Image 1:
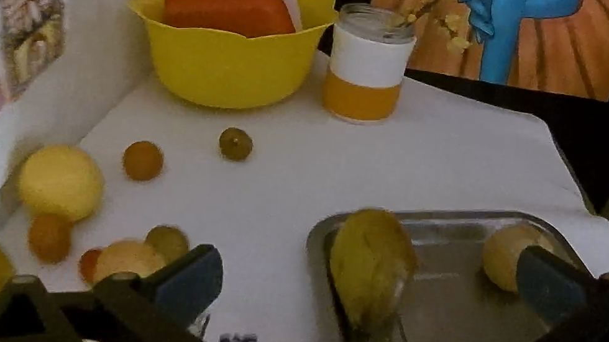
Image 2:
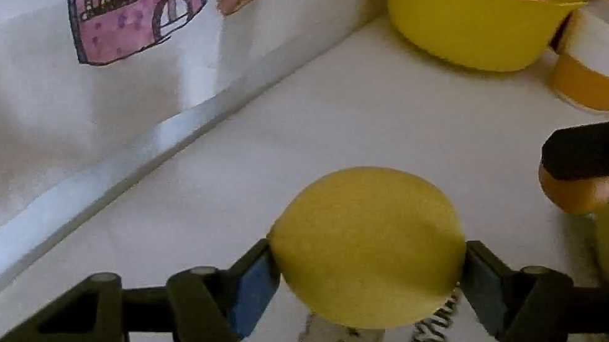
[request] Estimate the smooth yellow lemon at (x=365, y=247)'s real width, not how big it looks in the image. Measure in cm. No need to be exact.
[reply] 6 cm
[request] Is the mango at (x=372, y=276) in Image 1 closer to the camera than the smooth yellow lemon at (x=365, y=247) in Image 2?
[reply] no
